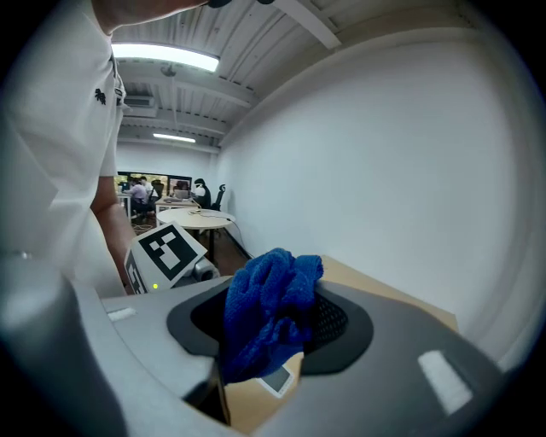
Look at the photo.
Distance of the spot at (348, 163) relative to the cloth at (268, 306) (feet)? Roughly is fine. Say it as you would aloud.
Three feet.
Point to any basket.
Not visible.
